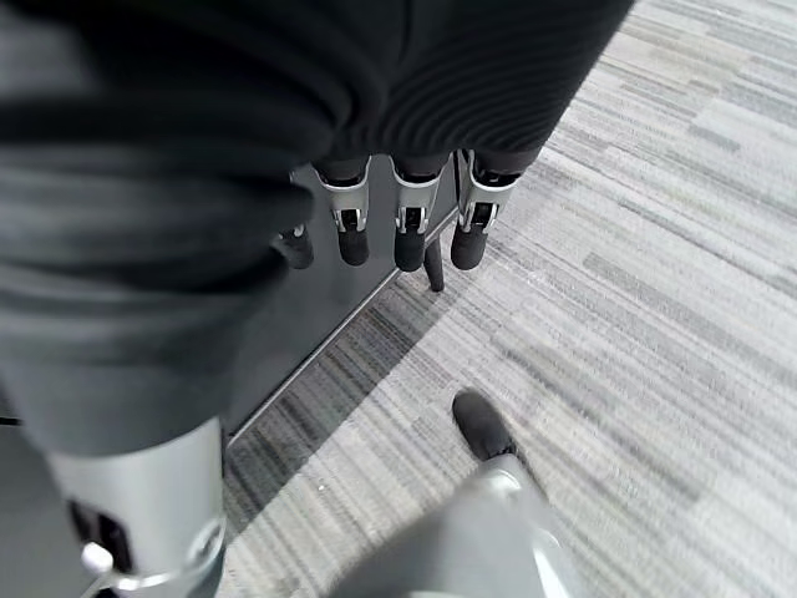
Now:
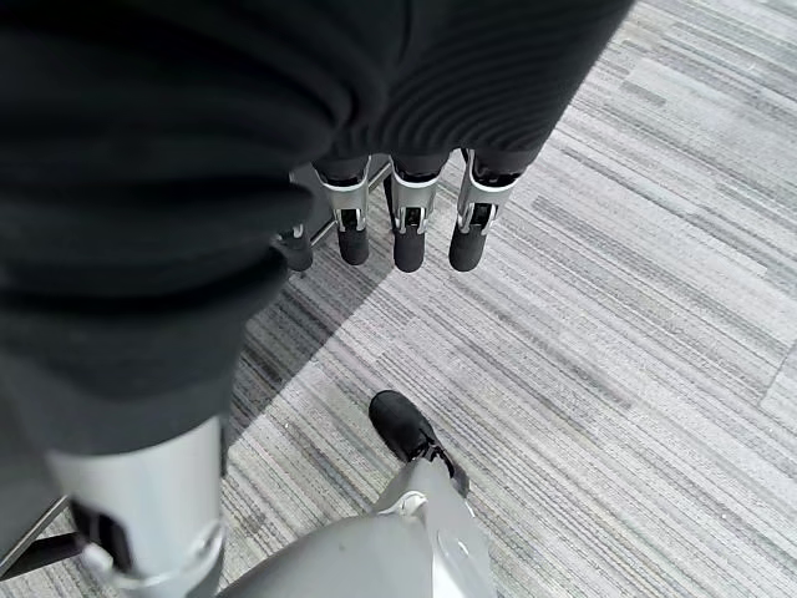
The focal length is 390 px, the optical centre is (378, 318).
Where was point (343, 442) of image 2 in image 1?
[376, 511]
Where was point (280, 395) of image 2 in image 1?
[316, 455]
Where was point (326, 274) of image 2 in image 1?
[364, 331]
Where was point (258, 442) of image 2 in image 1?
[294, 503]
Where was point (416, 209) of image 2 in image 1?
on the gripper
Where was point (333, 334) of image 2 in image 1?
[368, 394]
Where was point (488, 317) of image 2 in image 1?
[533, 384]
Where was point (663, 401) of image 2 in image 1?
[736, 495]
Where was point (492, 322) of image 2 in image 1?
[537, 390]
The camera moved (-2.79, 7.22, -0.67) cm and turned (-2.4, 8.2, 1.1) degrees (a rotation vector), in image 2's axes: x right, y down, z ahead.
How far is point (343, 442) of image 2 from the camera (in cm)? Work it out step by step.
In image 1: (376, 511)
Lens distortion: small
With the camera's turn undone = (376, 511) rotated by (2.4, -8.2, -1.1) degrees = (324, 493)
Shift in y = 493 − 442 = 51 px
Pixels from centre = 493 − 318 = 175 px
Depth = (focal length × move down − pixels from centre × move ahead) ÷ shift = (390 × 7.22 − 175 × (-0.67)) ÷ 51 = (2815.8 − (-117.25)) ÷ 51 = 2933.05 ÷ 51 = 57.5 cm
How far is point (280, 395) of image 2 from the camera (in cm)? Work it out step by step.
In image 1: (316, 455)
Lens distortion: small
With the camera's turn undone = (316, 455) rotated by (2.4, -8.2, -1.1) degrees = (261, 443)
Shift in y = 443 − 395 = 48 px
Pixels from centre = 443 − 318 = 125 px
Depth = (focal length × move down − pixels from centre × move ahead) ÷ shift = (390 × 7.22 − 125 × (-0.67)) ÷ 48 = (2815.8 − (-83.75)) ÷ 48 = 2899.55 ÷ 48 = 60.4 cm
